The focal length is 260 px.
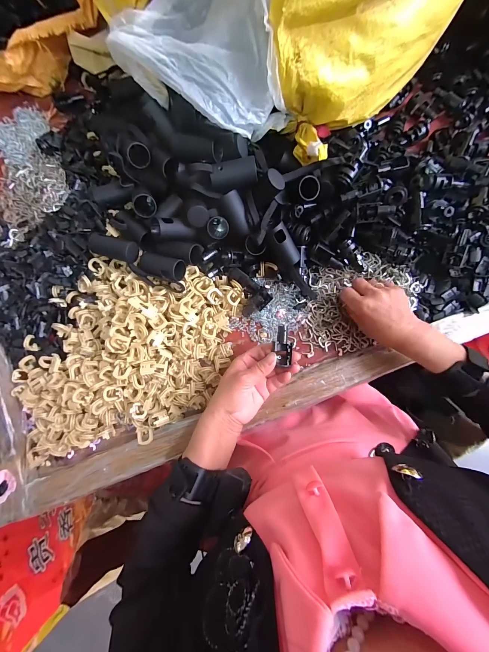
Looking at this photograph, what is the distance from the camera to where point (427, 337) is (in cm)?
32.4

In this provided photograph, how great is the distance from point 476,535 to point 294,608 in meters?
0.129

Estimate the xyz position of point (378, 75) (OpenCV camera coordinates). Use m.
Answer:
(0.164, -0.308, 0.324)

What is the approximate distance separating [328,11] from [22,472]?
0.679m

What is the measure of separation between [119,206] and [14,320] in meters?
0.241

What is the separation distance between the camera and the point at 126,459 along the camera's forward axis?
1.261 feet

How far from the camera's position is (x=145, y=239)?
15.05 inches

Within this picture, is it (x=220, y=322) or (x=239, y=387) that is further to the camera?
(x=220, y=322)

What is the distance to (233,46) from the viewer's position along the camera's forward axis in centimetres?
31.0

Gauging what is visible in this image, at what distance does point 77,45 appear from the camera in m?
0.413

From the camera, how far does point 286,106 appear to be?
0.347 metres

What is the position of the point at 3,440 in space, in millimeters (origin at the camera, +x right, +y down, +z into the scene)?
(-345, 165, 377)

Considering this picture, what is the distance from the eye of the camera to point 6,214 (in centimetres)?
45.3

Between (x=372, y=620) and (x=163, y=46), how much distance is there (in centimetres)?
57.3

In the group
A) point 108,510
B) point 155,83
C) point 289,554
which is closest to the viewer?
point 289,554

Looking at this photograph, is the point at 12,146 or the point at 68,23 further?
the point at 12,146

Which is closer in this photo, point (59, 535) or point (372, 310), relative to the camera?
point (372, 310)

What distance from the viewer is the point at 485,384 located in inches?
11.78

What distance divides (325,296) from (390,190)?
165 mm

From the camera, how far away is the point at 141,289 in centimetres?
38.9

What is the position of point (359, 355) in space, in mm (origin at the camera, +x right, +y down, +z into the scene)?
(171, 44, 394)

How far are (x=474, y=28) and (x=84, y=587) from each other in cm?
119.1

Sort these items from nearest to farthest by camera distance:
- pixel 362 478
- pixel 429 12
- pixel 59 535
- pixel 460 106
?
pixel 362 478, pixel 429 12, pixel 460 106, pixel 59 535
